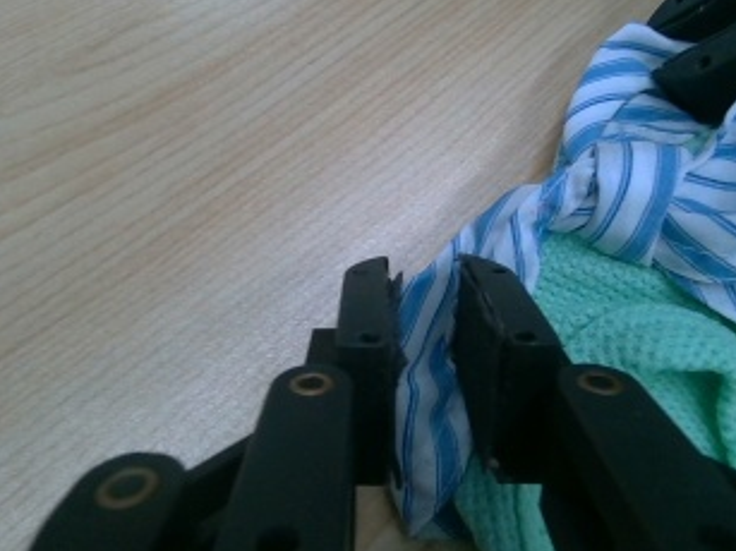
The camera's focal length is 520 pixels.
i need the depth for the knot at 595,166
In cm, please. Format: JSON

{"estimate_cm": 9.5}

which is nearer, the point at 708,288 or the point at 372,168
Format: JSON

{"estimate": "point at 708,288"}

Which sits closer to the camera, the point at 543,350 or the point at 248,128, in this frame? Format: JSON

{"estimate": "point at 543,350"}

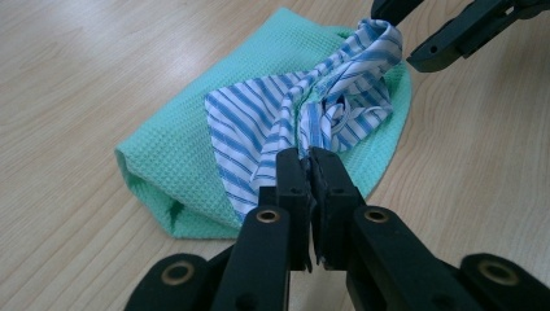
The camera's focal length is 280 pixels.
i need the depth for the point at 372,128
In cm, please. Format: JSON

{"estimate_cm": 16.5}

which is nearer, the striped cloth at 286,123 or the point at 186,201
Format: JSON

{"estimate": "point at 186,201"}

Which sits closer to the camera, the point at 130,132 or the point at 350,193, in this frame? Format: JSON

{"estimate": "point at 350,193"}

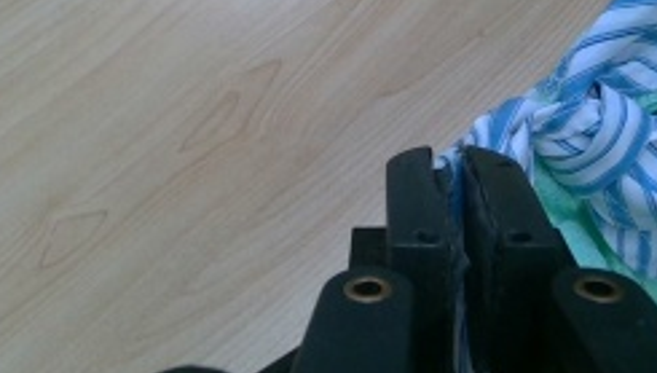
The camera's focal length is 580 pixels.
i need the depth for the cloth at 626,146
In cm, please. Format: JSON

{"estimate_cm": 12.1}

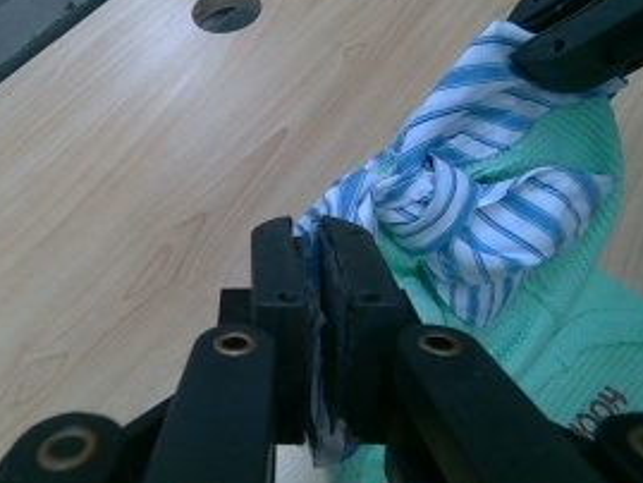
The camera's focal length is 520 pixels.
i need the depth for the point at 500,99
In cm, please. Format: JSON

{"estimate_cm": 13.2}

